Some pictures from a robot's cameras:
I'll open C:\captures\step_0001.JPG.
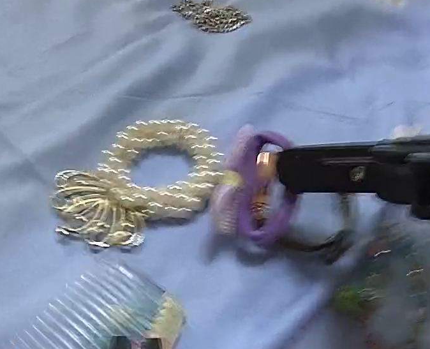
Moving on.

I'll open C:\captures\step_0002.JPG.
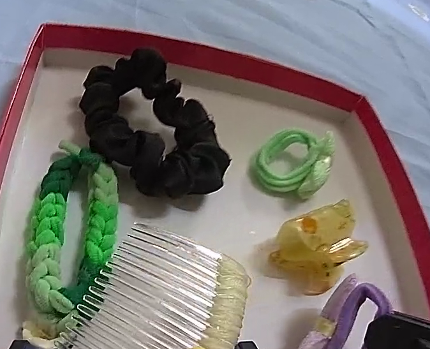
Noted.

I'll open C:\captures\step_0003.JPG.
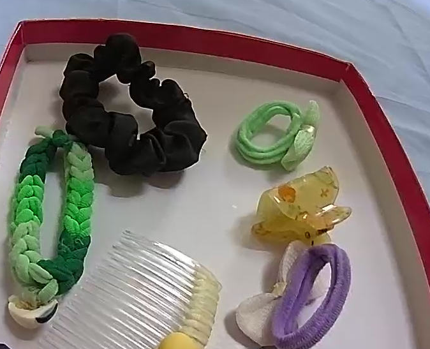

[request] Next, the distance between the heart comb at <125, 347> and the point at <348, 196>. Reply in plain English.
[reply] The distance of the heart comb at <125, 347> from the point at <348, 196> is about 14.1 cm.
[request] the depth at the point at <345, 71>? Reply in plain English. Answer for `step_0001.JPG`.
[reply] The point at <345, 71> has a depth from the camera of 29.4 cm.
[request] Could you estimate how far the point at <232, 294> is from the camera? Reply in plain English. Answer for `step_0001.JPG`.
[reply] Measured from the camera, the point at <232, 294> is 16.1 cm away.
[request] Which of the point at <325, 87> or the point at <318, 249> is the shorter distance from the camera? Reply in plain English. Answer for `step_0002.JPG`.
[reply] Of the point at <318, 249> and the point at <325, 87>, the one nearer the lens is the point at <318, 249>.
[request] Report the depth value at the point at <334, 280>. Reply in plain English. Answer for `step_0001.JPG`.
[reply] From the lens, the point at <334, 280> is about 17.3 cm away.
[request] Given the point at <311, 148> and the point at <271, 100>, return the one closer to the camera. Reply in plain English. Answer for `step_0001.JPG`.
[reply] Comparing the point at <311, 148> and the point at <271, 100>, the smaller distance from the camera belongs to the point at <311, 148>.
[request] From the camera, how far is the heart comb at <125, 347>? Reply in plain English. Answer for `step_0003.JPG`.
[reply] From the lens, the heart comb at <125, 347> is about 12.5 cm away.
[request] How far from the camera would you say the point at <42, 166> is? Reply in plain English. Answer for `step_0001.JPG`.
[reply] In camera coordinates, the point at <42, 166> has a depth of 18.2 cm.
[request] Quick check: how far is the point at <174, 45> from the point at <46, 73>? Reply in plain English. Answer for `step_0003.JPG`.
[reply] The point at <174, 45> and the point at <46, 73> are 7.7 cm apart.
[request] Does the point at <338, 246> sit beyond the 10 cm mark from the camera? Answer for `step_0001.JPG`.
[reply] Yep.
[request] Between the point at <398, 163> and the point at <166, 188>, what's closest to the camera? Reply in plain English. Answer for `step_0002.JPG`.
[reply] Comparing how far the point at <398, 163> and the point at <166, 188> are from the camera, the nearer is the point at <166, 188>.
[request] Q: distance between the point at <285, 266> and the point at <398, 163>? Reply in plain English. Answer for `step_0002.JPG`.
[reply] The point at <398, 163> lies at a distance from the point at <285, 266> of about 10.7 cm.
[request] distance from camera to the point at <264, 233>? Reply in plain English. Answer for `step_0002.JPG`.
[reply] The camera is separated from the point at <264, 233> by 18.3 cm.
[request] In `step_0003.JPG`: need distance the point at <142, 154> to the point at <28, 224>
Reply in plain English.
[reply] Taking depth into account, the point at <142, 154> and the point at <28, 224> are 5.6 cm apart.
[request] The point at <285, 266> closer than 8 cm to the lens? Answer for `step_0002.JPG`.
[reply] Nope.
